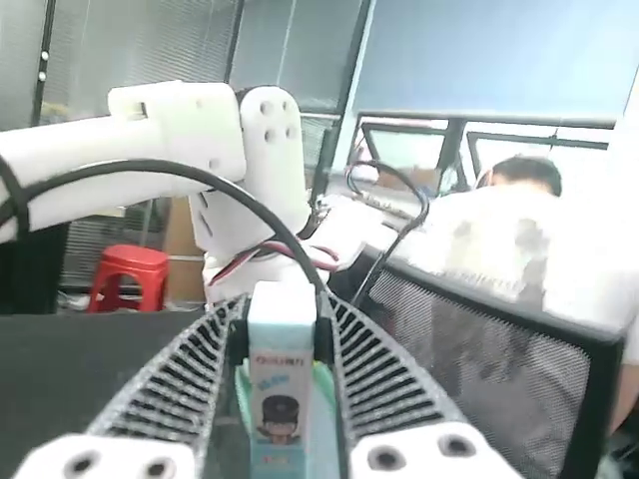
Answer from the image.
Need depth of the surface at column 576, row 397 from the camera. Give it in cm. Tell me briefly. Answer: The depth of the surface at column 576, row 397 is 55.0 cm.
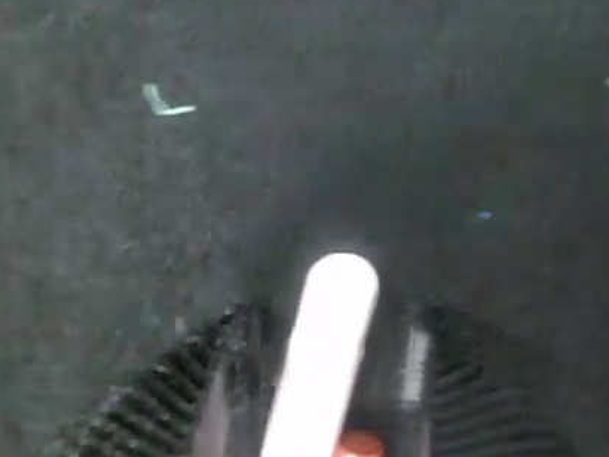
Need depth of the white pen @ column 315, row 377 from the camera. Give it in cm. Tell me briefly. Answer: The depth of the white pen @ column 315, row 377 is 11.9 cm.
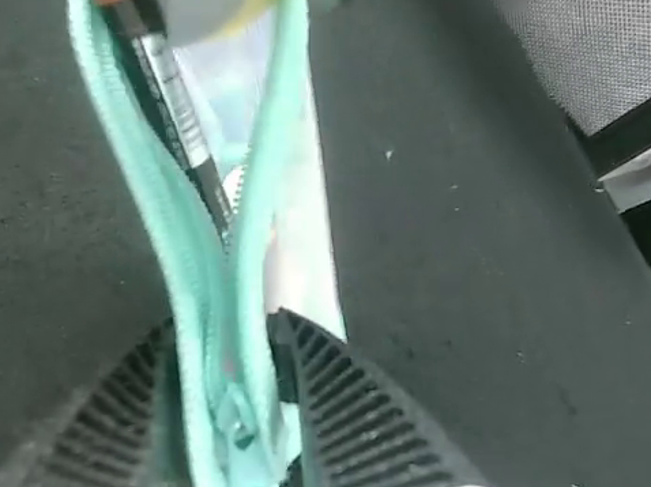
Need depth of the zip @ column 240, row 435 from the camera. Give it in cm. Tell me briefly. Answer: The depth of the zip @ column 240, row 435 is 12.3 cm.
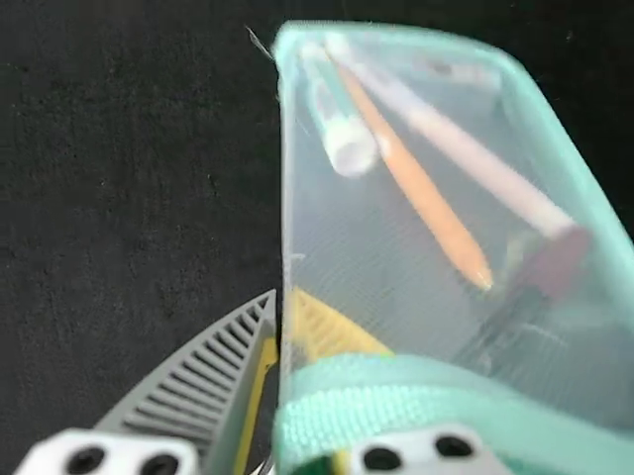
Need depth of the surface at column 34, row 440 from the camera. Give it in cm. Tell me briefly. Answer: The depth of the surface at column 34, row 440 is 27.6 cm.
